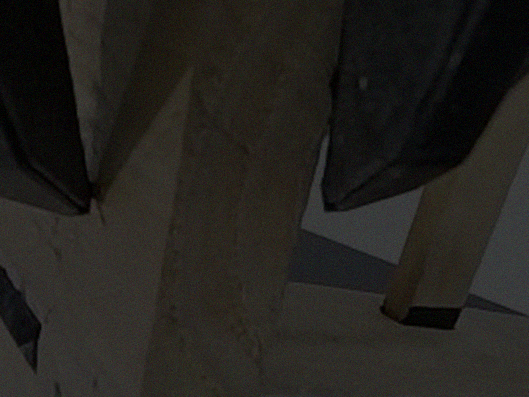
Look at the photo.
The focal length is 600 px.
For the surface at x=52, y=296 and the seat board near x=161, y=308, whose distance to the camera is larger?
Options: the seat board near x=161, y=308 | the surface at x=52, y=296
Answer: the surface at x=52, y=296
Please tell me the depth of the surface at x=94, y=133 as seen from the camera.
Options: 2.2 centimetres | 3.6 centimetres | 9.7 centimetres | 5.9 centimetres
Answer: 9.7 centimetres
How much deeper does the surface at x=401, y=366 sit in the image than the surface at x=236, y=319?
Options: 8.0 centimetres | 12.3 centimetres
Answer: 8.0 centimetres
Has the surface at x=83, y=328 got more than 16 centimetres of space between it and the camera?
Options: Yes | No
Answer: No
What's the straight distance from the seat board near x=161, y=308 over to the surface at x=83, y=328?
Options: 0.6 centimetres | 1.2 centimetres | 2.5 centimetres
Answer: 2.5 centimetres
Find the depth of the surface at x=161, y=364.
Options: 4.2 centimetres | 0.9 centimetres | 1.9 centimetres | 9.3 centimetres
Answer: 9.3 centimetres
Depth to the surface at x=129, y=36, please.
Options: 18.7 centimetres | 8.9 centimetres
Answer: 8.9 centimetres
